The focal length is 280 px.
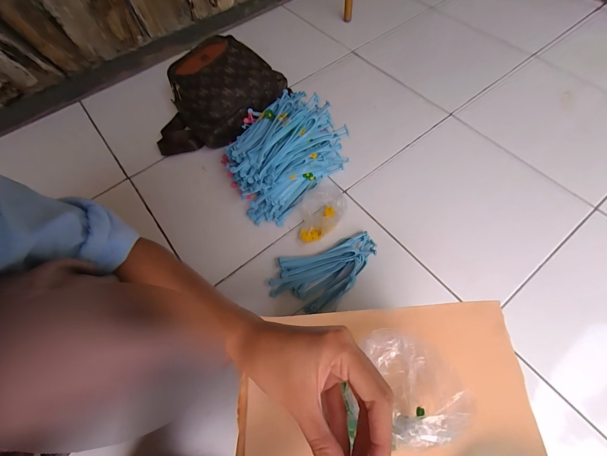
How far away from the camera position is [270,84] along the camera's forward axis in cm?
68.0

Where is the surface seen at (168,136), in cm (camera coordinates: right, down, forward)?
(-35.3, -24.0, 74.4)

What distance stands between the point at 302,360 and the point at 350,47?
100.6 cm

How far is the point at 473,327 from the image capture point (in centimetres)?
29.9

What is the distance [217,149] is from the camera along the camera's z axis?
28.73 inches

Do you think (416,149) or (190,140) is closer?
(190,140)

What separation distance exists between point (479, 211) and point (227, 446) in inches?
31.23

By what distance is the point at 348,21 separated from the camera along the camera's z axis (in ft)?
3.214

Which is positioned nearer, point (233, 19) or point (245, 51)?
point (245, 51)

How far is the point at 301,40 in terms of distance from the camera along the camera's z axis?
1.035m

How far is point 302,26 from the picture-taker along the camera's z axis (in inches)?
39.44

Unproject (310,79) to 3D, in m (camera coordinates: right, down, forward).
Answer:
(0.021, -0.467, 0.893)

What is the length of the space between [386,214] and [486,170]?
0.929 feet

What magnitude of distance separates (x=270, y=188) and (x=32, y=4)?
73.7 cm

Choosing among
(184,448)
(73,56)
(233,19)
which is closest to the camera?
(184,448)

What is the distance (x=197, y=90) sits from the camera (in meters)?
0.666

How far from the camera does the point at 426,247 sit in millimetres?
839

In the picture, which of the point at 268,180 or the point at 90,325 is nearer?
the point at 90,325

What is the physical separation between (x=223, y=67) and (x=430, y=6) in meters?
0.835

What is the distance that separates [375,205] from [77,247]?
76.4cm

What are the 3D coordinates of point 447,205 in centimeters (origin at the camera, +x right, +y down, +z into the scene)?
(41.3, -6.5, 81.2)

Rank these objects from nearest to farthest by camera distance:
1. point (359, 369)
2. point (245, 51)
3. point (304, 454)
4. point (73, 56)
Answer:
point (359, 369)
point (304, 454)
point (245, 51)
point (73, 56)

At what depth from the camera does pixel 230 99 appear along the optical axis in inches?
26.36
